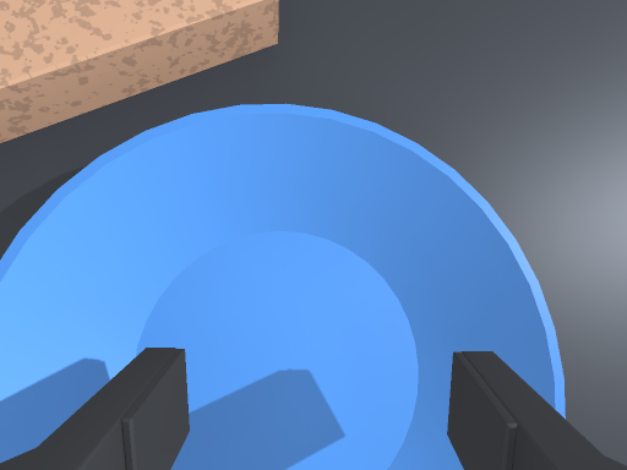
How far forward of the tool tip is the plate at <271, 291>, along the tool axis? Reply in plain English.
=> That'd be 2.8 centimetres.
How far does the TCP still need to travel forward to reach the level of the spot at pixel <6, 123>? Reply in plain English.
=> Roughly 3.1 centimetres.
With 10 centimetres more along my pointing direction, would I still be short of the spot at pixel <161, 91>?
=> No.
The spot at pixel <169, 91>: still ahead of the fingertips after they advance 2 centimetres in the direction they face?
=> Yes.
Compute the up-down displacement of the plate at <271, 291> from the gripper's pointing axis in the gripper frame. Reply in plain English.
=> Around 1.7 centimetres up, I think.
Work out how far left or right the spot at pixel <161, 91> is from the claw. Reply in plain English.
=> 5.6 centimetres left or so.
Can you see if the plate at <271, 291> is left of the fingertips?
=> Yes.
